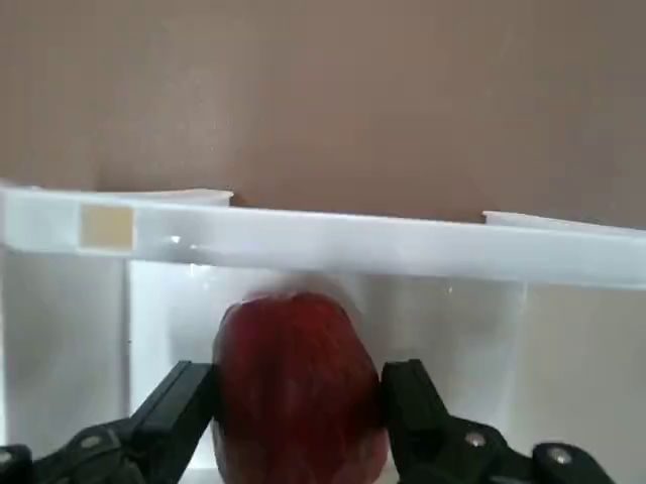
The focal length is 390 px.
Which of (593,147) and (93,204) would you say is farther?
(593,147)

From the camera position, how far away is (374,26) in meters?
0.173

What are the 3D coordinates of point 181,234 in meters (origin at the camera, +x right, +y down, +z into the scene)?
(-0.027, -0.002, 0.073)

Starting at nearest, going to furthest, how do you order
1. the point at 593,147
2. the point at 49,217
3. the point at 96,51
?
the point at 49,217 → the point at 96,51 → the point at 593,147

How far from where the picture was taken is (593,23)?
7.12 inches

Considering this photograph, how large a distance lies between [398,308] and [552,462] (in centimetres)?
11.2

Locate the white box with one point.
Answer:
(405, 247)

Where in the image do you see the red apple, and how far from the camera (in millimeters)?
(298,393), 114 millimeters

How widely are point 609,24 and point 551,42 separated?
0.029 meters

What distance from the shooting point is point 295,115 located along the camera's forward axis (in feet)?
0.576

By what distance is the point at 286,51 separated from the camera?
17.1 centimetres

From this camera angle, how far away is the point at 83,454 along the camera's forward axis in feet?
0.285

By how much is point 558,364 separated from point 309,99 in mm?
173

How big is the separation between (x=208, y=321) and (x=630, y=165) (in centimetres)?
22.1

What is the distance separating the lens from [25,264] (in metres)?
0.127

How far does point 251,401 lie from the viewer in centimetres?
11.8

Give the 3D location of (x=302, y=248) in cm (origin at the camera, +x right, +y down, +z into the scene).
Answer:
(-0.5, 0.0, 7.6)

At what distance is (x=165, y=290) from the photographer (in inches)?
7.19

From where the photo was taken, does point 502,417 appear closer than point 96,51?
No
